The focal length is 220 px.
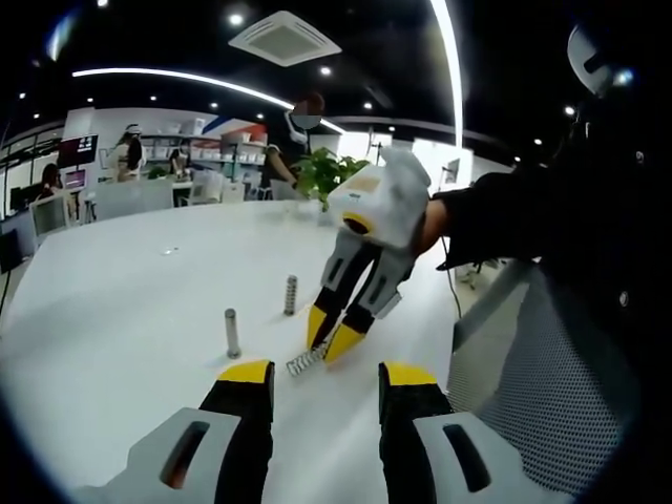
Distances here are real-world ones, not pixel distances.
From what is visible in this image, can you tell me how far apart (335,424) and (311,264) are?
372 mm

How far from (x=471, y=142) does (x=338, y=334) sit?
210.51 inches

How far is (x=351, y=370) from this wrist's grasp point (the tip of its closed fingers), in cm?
12.6

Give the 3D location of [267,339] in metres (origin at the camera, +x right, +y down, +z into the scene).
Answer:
(-0.079, 0.097, 0.248)

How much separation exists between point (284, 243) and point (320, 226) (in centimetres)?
31.3

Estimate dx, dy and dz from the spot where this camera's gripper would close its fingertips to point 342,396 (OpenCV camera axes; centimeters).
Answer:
(0.6, 7.5, 7.2)

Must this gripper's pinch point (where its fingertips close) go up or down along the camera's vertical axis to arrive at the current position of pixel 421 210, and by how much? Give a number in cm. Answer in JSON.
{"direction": "up", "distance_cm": 9.7}

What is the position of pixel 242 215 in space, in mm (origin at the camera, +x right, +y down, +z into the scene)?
(-388, -187, 884)

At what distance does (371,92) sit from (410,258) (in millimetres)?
4504

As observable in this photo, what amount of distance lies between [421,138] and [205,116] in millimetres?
5018

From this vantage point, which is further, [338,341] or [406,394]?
[338,341]

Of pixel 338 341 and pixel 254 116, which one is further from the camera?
pixel 254 116

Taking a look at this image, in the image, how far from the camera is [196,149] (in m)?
3.811

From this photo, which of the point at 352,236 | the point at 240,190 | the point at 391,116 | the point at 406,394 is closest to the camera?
the point at 406,394

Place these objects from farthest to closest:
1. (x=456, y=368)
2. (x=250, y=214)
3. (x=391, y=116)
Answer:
(x=391, y=116) → (x=250, y=214) → (x=456, y=368)

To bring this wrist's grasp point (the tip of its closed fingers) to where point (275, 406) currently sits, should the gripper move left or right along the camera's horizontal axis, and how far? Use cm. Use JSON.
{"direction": "left", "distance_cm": 5.5}

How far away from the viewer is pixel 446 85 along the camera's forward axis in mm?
2314

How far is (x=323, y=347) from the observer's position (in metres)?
0.216

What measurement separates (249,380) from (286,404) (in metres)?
0.120

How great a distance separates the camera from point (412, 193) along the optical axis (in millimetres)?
150

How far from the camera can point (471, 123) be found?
9.937ft

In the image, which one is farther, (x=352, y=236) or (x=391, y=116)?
(x=391, y=116)

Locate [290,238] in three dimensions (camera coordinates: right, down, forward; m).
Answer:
(-0.128, -0.062, 0.662)

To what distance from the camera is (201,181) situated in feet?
7.796

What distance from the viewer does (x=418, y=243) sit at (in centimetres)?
19.8

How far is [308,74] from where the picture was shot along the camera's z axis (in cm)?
289.3

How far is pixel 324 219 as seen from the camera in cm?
94.4
